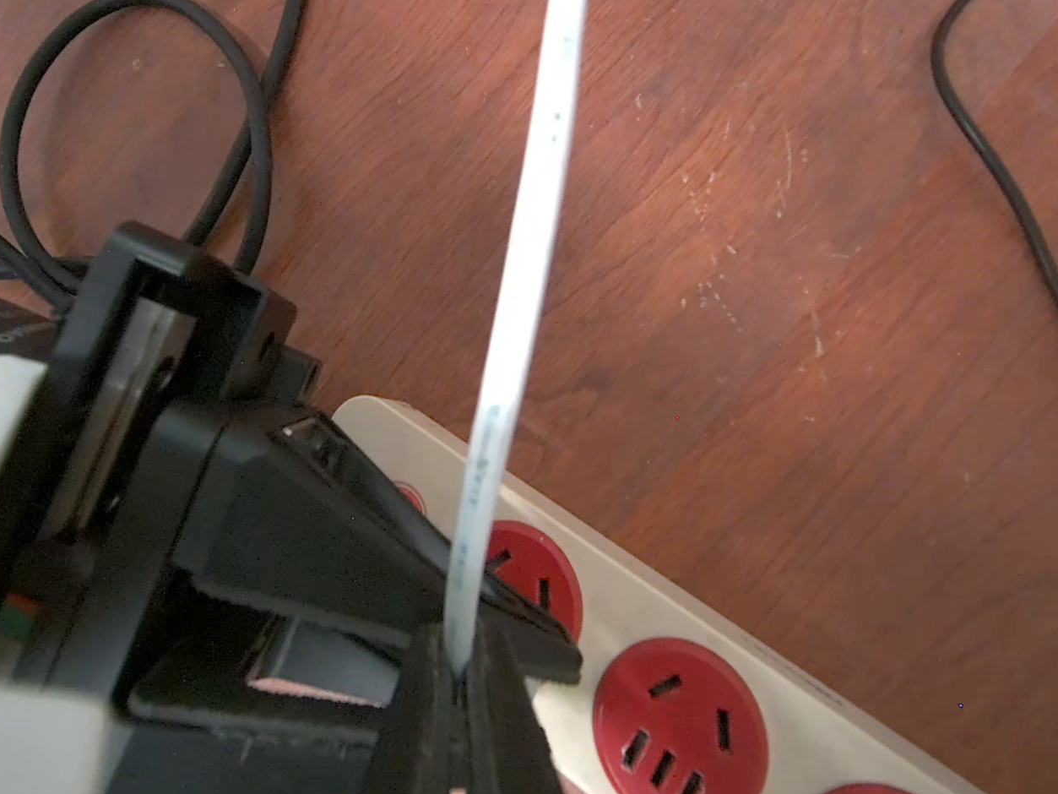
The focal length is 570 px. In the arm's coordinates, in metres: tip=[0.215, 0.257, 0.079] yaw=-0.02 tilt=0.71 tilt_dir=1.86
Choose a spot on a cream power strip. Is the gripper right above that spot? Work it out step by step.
Cream power strip: pixel (770, 681)
Going straight down, the gripper lands at: (518, 596)
Gap right in the picture ~ 0.057 m
Gap up in the picture ~ -0.015 m
Picture right, in the arm's axes = (cos(yaw), sin(yaw)) = (cos(-0.02), sin(-0.02)) = (1.000, -0.020)
Picture up, in the arm's axes = (-sin(yaw), cos(yaw)) = (0.020, 1.000)
Move = gap right * picture right + gap up * picture up = 0.057 * (1.000, -0.020) + (-0.015) * (0.020, 1.000) = (0.057, -0.016) m
New position = tip + move = (0.215, 0.257) + (0.057, -0.016) = (0.272, 0.241) m
Distance to move = sqrt(0.057**2 + (-0.016)**2) = 0.059 m
Lined up (within 0.02 m)? 0.059 >= 0.02, so no
